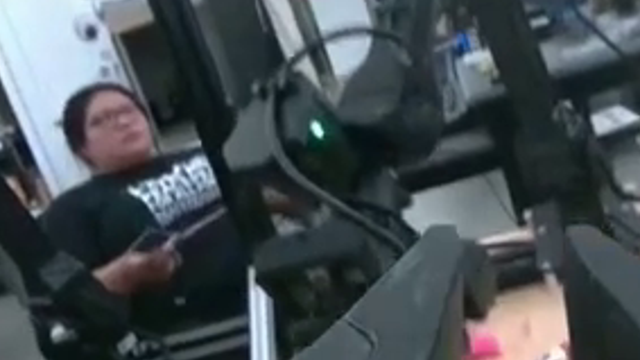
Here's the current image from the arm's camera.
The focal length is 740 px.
In this image, the depth of pixel 28,123 is roughly 4.04 metres.
The estimated depth of pixel 313,195 from the camera is 0.47 metres.
Along the camera's viewing axis, pixel 229,333 is 0.94 metres out.
Depth comparison of pixel 595,48 and pixel 534,134: the farther is pixel 595,48.
From where the picture was taken, pixel 625,116 is about 3.29 metres away.
In this image, the depth of pixel 351,173 is roughly 0.49 metres.
Pixel 534,134 lies at a distance from pixel 595,48 of about 0.61 metres.
